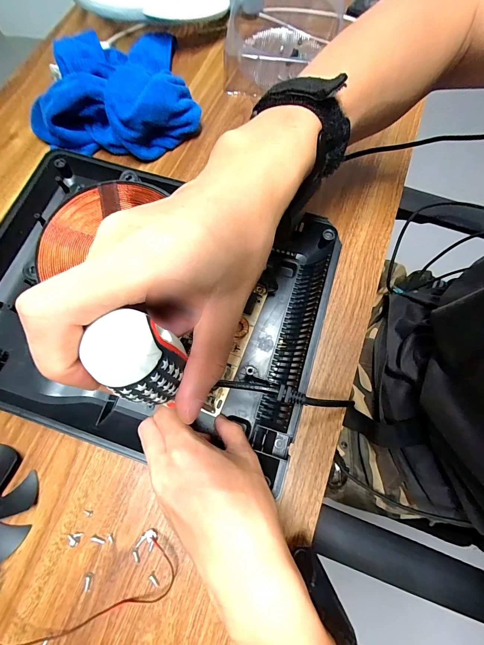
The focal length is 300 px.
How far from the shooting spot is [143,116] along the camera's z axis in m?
0.358

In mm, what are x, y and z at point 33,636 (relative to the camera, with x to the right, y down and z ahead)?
(-174, 262, 248)

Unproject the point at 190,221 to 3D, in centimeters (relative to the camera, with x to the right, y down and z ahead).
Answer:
(-2.2, -4.3, 12.7)

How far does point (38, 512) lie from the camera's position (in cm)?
27.8

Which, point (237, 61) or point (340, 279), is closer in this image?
point (340, 279)

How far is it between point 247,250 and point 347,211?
11.69 inches

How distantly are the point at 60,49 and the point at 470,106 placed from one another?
20.83 inches

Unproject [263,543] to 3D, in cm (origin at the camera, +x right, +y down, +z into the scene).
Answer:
(1.3, 13.3, 17.8)

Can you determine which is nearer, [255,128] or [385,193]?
[255,128]

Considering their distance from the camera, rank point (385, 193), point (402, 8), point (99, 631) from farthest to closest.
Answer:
1. point (385, 193)
2. point (99, 631)
3. point (402, 8)

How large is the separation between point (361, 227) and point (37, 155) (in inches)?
18.09

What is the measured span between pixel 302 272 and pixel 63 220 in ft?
0.837

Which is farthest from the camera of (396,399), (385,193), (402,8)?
(396,399)

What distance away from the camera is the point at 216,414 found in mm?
284

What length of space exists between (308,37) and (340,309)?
1.584 ft

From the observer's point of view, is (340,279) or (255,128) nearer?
(255,128)

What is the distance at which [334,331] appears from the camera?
1.098 ft

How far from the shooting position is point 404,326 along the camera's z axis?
1.550 ft

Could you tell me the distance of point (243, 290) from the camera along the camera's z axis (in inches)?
5.85

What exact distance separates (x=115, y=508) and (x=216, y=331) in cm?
24.4

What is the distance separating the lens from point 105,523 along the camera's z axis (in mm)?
275

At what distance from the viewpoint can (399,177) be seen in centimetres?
40.2

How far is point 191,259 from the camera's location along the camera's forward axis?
12.0 cm
